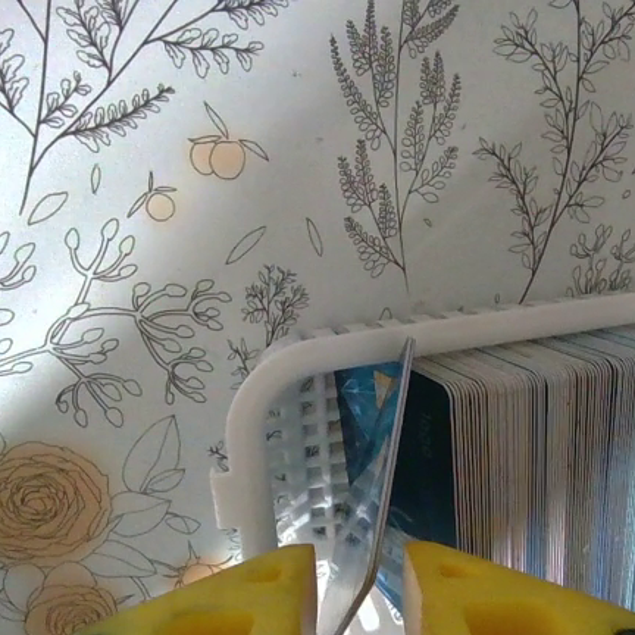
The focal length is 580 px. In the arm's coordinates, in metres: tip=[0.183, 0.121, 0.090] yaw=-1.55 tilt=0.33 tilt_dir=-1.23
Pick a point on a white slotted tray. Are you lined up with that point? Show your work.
White slotted tray: at (285, 474)
Where the gripper would land: (270, 389)
Error right in the image ≈ 0.003 m
Error up in the image ≈ -0.029 m
Image right, in the arm's axes = (cos(yaw), sin(yaw)) = (cos(-1.55), sin(-1.55)) = (0.021, -1.000)
Image up, in the arm's axes = (-sin(yaw), cos(yaw)) = (1.000, 0.021)
Move = error right × image right + error up × image up = 0.003 × (0.021, -1.000) + (-0.029) × (1.000, 0.021) = (-0.029, -0.004) m
Target = tip + move = (0.183, 0.121) + (-0.029, -0.004) = (0.154, 0.117) m
Length of the move = √((-0.029)² + (-0.004)²) = 0.029 m
Lined up (within 0.02 m)? 0.029 ≥ 0.02, so no
